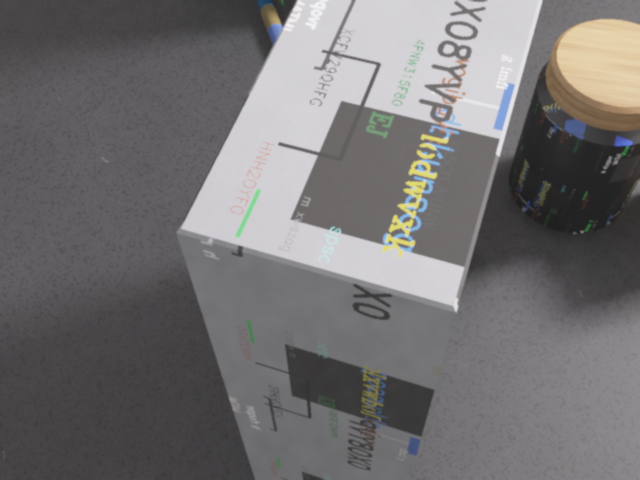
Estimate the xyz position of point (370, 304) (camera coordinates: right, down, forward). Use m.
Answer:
(0.010, 0.013, 0.156)

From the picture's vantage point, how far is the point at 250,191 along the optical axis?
0.533 ft

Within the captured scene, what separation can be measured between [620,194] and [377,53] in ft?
0.777

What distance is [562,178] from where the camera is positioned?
0.371 meters

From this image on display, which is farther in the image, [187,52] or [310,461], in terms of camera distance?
[187,52]

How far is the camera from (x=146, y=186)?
1.414 ft

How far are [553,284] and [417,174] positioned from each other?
25.2 centimetres

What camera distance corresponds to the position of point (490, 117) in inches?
6.77

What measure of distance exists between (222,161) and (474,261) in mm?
256

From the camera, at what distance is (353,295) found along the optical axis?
0.510ft

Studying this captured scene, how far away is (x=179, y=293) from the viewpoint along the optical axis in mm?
395

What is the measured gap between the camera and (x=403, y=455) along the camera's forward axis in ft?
0.741

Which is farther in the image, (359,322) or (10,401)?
(10,401)

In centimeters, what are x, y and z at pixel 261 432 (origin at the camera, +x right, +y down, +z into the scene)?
(-1.9, 6.2, 25.4)

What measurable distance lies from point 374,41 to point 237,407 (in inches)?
4.67

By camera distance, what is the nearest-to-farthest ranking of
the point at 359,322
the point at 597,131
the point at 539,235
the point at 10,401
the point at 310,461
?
the point at 359,322, the point at 310,461, the point at 597,131, the point at 10,401, the point at 539,235

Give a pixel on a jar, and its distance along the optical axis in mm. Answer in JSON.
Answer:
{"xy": [582, 130], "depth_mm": 345}

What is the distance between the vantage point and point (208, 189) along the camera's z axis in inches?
6.41
